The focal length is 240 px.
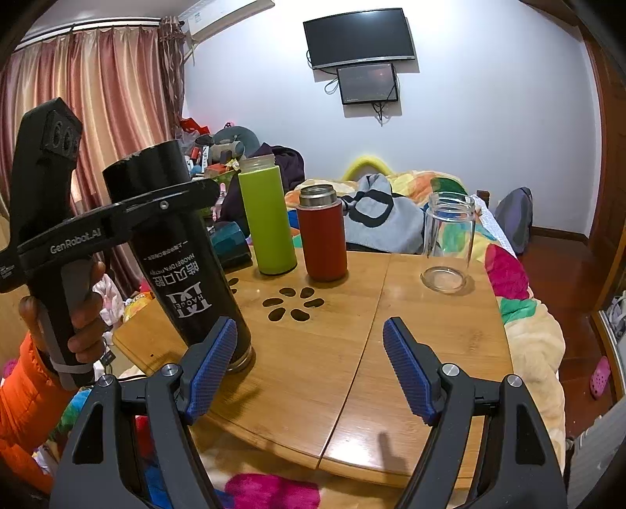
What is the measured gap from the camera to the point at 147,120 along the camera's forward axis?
4.721 feet

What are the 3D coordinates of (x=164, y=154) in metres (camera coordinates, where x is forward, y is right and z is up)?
(0.121, -0.088, 0.066)

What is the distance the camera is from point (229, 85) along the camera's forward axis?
1.628 meters

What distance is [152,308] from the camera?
1.098ft

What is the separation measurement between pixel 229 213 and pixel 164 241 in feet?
3.452

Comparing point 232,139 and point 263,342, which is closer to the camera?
point 263,342

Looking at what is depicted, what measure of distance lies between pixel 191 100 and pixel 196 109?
141 millimetres

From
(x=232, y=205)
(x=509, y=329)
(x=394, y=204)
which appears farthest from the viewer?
(x=232, y=205)

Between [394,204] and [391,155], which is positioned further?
[391,155]

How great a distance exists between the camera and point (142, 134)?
1.409 metres

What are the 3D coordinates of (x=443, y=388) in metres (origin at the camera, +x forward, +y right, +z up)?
(0.068, 0.049, -0.046)

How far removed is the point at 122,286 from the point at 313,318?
1.840 m

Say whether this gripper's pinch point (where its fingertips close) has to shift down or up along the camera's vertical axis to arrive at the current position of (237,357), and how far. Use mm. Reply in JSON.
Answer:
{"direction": "down", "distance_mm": 51}

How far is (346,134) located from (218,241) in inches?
61.40

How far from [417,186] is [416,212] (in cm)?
40.7

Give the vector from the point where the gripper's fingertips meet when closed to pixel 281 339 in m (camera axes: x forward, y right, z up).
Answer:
(0.123, -0.030, -0.049)

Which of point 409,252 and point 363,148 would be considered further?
point 363,148

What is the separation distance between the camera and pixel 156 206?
115mm

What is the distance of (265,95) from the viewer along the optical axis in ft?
5.268

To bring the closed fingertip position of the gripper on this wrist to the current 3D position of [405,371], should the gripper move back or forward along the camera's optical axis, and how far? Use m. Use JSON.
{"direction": "back", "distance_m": 0.044}

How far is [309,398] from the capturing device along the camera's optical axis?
7.15 inches

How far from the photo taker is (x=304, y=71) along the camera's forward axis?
1.401m

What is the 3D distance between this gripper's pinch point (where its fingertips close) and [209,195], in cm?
10.0

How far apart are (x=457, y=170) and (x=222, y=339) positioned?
72.72 inches

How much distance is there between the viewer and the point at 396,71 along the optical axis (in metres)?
1.188

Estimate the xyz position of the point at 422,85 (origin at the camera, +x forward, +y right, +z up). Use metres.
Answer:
(1.178, 0.773, 1.178)

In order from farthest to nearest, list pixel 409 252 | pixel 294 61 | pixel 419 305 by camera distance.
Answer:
pixel 294 61
pixel 409 252
pixel 419 305
